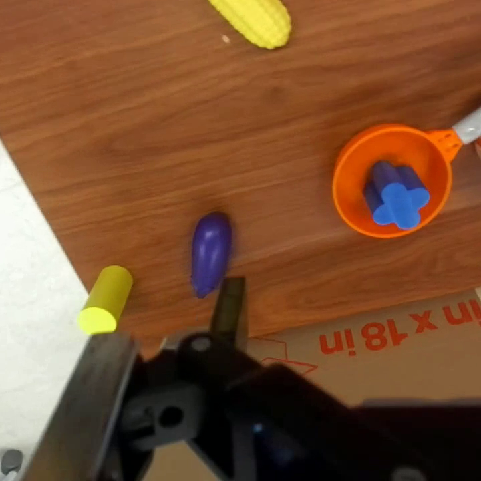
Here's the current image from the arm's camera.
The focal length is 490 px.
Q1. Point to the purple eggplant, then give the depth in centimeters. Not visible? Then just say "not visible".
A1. x=212, y=251, 41.2 cm

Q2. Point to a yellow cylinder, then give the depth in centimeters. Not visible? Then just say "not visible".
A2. x=107, y=296, 42.3 cm

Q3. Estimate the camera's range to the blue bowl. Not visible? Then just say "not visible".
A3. not visible

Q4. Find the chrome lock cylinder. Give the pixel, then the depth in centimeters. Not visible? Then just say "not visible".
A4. not visible

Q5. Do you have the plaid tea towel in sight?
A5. No

